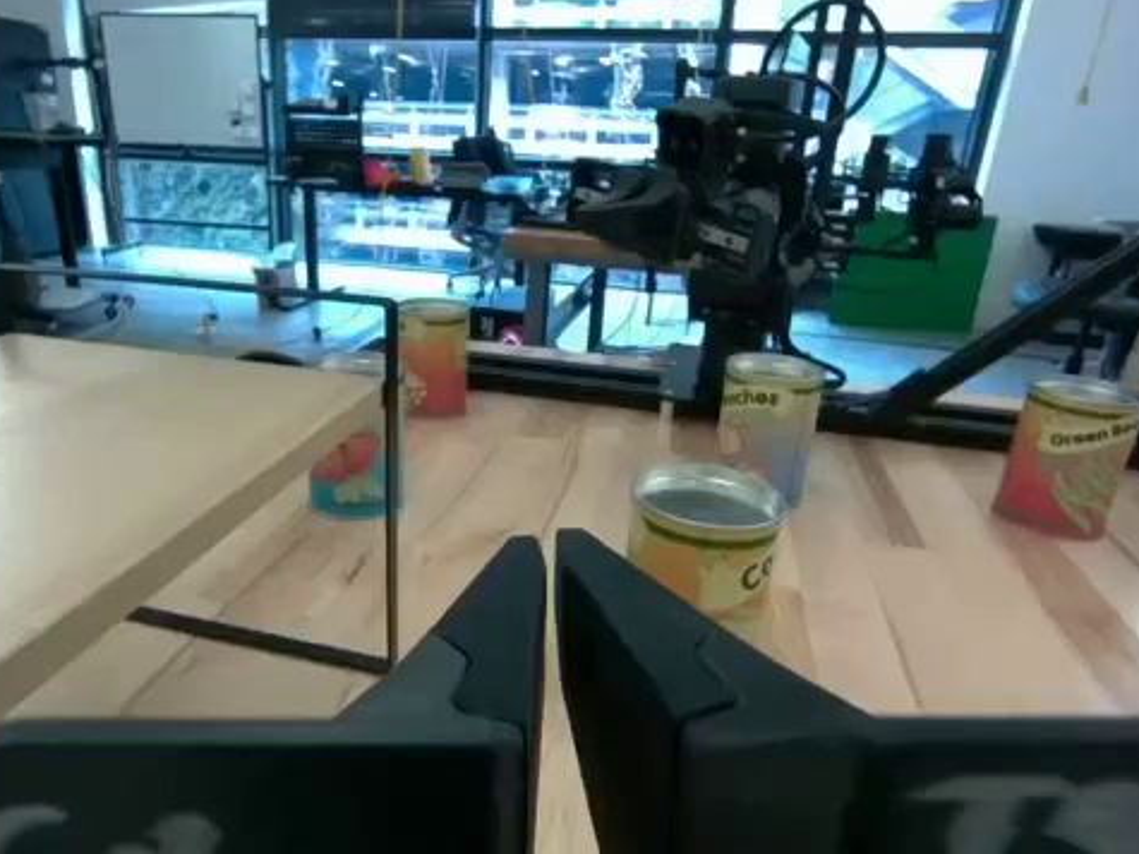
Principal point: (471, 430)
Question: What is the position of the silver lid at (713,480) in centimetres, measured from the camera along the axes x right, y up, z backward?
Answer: (11.2, -2.3, -36.2)

